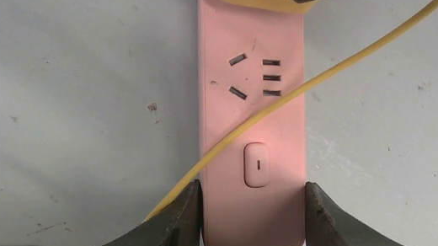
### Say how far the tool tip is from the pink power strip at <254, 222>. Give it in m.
0.015

